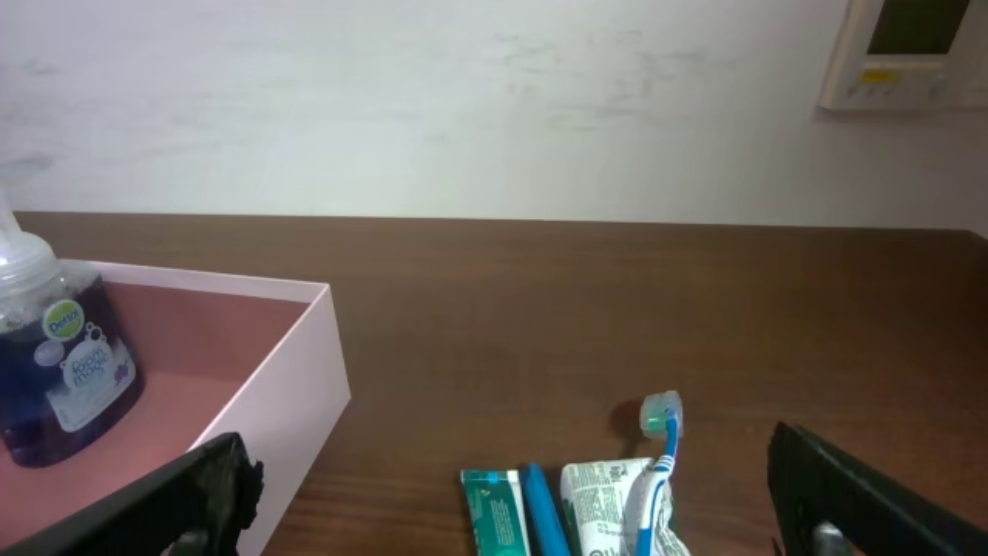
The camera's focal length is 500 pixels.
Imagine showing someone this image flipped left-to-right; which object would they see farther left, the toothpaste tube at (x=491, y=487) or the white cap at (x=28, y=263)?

the toothpaste tube

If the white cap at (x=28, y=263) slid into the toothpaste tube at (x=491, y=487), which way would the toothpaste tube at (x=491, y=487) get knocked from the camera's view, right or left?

right

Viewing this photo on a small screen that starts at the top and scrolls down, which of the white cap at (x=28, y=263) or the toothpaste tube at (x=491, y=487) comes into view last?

the toothpaste tube

